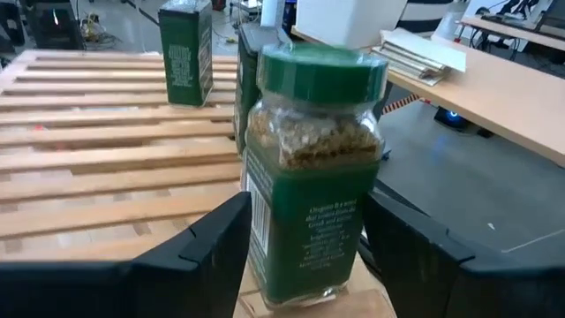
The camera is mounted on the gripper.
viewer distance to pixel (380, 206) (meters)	0.090
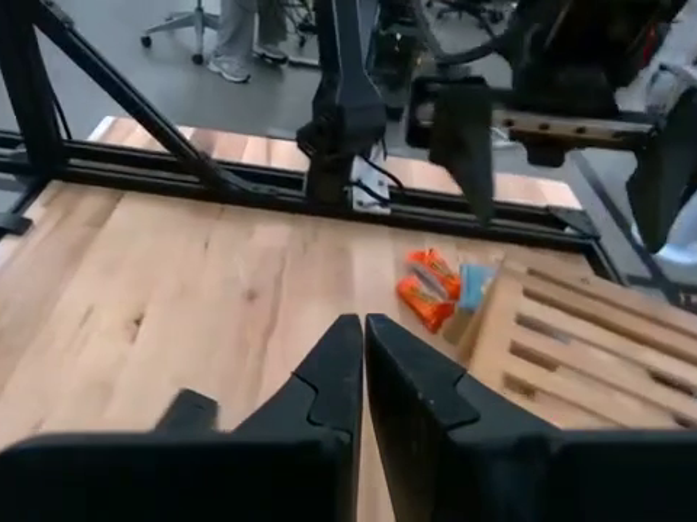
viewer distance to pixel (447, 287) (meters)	0.554
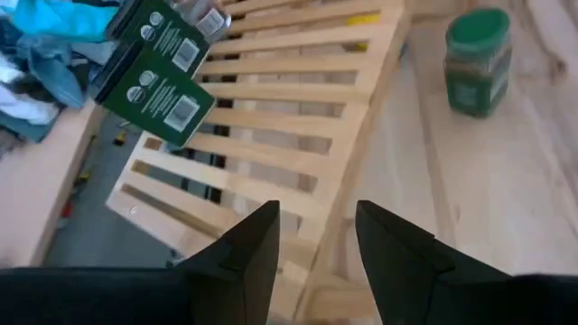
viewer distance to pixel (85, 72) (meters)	1.021
